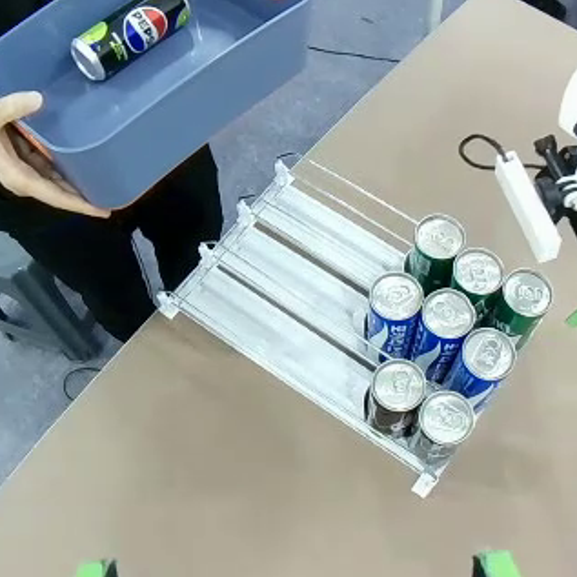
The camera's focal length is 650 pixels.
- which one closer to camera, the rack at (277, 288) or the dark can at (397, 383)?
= dark can
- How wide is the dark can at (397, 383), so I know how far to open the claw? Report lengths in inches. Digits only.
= 1.9
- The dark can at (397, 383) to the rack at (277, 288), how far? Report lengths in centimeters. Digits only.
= 23.3
